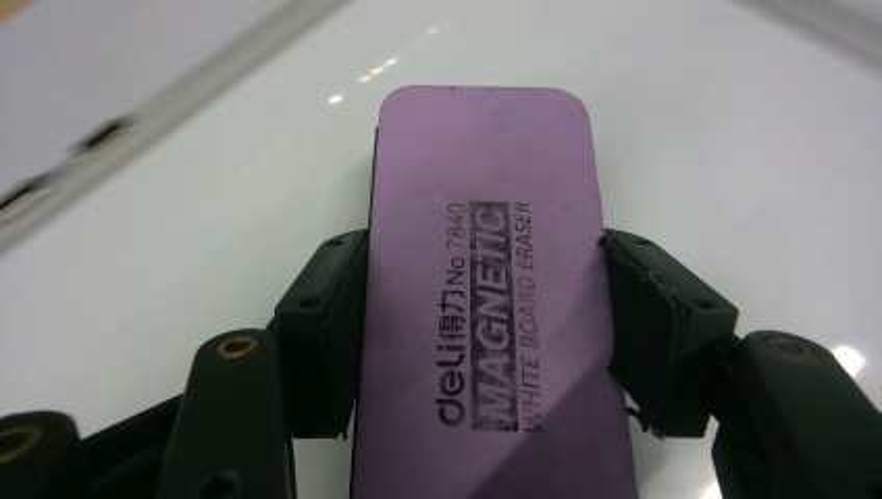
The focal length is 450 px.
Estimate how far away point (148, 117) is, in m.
0.156
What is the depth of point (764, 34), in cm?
14.4
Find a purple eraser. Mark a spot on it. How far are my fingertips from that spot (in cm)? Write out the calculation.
Where the fingertips would meet: at (479, 279), depth: about 11.4 cm
Purple eraser: at (494, 421), depth: about 7.6 cm
Forward = object depth - fingertip depth = 7.6 - 11.4 = -3.8 cm
Right of the fingertips: about -0.1 cm
Down from the fingertips: about 2.1 cm
Total distance = sqrt(forward^2 + right^2 + down^2) = sqrt((-3.8)^2 + (-0.1)^2 + 2.1^2) = 4.3 cm
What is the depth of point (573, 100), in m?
0.100
